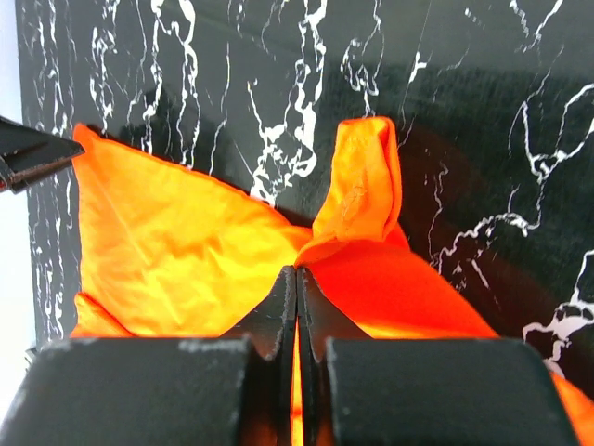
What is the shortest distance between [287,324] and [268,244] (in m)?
0.202

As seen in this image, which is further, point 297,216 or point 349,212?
point 297,216

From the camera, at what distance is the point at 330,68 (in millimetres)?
245

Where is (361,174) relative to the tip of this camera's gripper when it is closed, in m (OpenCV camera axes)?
(0.037, -0.050, 0.060)

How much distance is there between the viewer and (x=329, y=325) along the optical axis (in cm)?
8.5

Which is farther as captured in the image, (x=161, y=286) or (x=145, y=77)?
(x=161, y=286)

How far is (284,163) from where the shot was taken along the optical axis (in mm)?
280

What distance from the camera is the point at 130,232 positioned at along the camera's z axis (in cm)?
41.7

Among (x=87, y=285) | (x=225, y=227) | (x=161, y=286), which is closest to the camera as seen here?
(x=225, y=227)

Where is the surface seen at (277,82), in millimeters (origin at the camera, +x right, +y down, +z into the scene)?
(-18, -108, 272)

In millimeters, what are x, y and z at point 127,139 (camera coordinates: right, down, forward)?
(-191, -96, 398)

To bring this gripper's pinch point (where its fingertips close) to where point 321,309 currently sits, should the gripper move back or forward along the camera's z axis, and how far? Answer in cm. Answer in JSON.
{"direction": "back", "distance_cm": 5.4}

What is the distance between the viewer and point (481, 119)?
7.80 inches

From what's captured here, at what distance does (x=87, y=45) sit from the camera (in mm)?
414

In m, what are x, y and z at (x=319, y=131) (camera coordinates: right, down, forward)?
(0.013, -0.068, 0.258)

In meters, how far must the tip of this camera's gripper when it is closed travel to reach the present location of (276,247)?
0.135

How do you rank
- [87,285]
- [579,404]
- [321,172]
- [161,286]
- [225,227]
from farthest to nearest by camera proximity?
[87,285]
[161,286]
[225,227]
[321,172]
[579,404]

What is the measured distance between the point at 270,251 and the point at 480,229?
151 mm

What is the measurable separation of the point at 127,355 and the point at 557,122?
214mm

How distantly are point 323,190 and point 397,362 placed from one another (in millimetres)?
235

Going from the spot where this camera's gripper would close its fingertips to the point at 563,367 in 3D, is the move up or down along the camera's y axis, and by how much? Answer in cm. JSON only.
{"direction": "down", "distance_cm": 5.7}

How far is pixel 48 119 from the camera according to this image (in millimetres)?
501

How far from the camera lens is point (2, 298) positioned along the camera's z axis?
0.662 metres

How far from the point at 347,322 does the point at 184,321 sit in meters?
0.332

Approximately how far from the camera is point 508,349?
3.4 centimetres

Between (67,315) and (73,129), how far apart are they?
302 millimetres

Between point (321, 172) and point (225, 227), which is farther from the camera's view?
point (225, 227)
